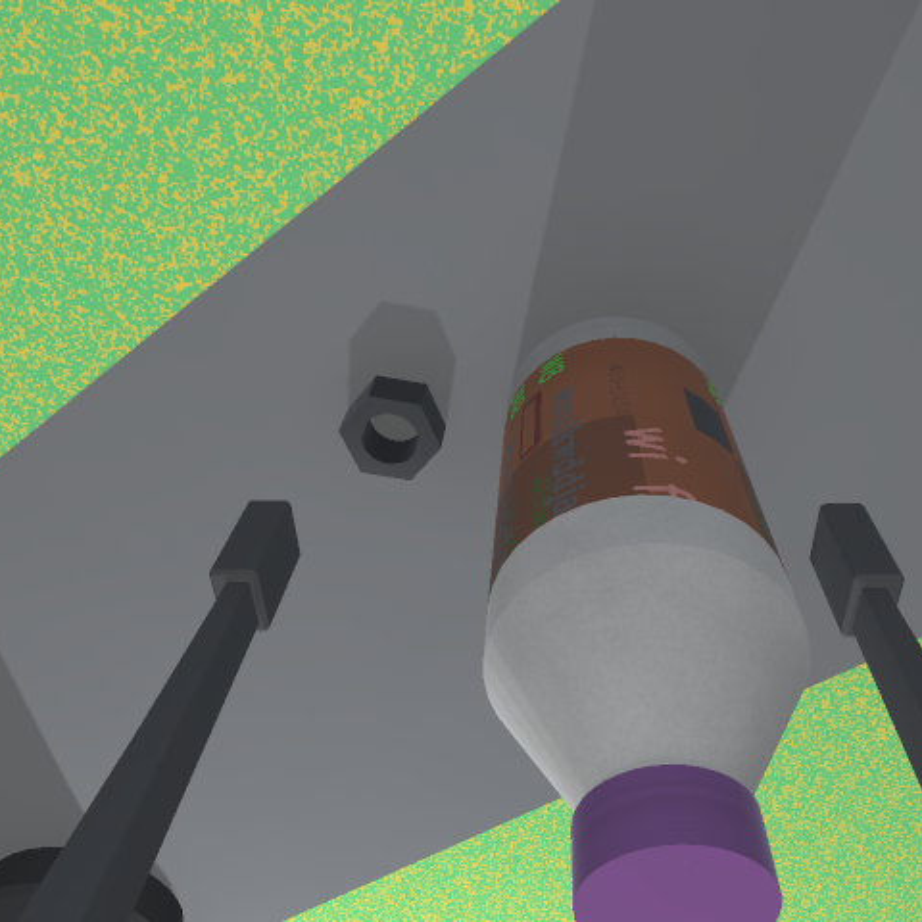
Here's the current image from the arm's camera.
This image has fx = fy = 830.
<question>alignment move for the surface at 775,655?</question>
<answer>Right by 3.9 cm, down by 3.9 cm</answer>
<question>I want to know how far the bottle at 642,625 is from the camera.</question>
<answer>13.7 cm</answer>
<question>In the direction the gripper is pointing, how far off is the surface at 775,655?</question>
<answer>1.9 cm</answer>
